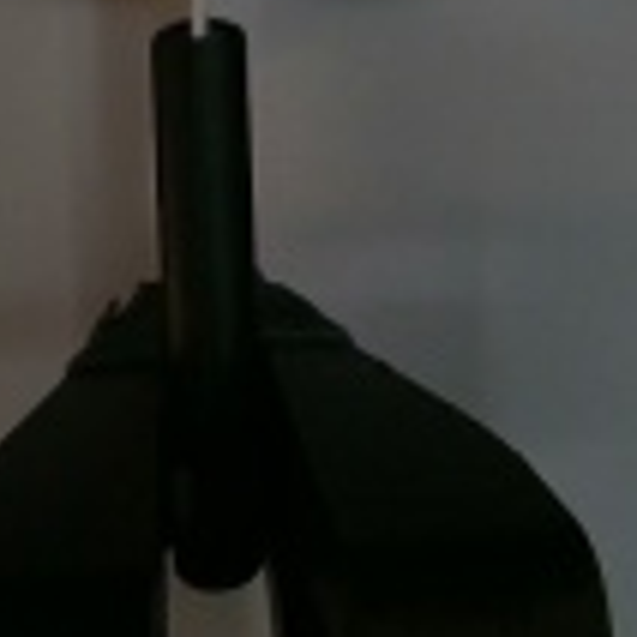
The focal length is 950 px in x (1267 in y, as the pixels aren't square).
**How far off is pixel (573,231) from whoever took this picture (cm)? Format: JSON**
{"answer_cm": 17.4}

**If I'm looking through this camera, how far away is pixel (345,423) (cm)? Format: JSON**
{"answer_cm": 9.6}

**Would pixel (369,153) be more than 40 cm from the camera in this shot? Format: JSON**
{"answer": false}

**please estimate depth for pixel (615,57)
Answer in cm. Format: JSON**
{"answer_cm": 17.2}

